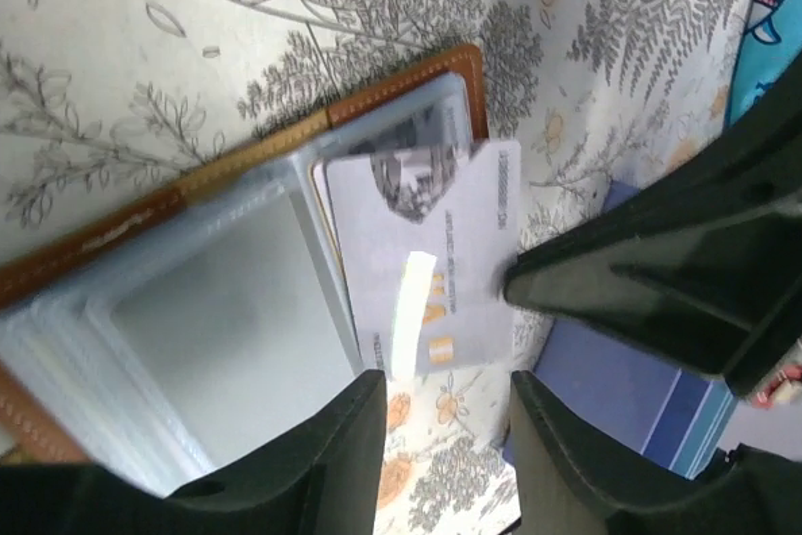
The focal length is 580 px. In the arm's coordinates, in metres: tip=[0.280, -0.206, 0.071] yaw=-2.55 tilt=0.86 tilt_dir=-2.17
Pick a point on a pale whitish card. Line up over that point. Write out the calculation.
Pale whitish card: at (420, 199)
Spot straight below the gripper: (346, 310)
Offset right in the picture ≈ 0.025 m
Offset up in the picture ≈ 0.030 m
Picture right, in the arm's axes = (cos(yaw), sin(yaw)) = (cos(-2.55), sin(-2.55)) = (-0.830, -0.558)
Picture up, in the arm's axes = (-sin(yaw), cos(yaw)) = (0.558, -0.830)
Move = offset right · picture right + offset up · picture up = 0.025 · (-0.830, -0.558) + 0.030 · (0.558, -0.830) = (-0.004, -0.039) m
New position = tip + move = (0.280, -0.206) + (-0.004, -0.039) = (0.276, -0.245) m
Length of the move = √((-0.004)² + (-0.039)²) = 0.039 m
Lined up before moving (within 0.02 m)? 0.039 ≥ 0.02, so no
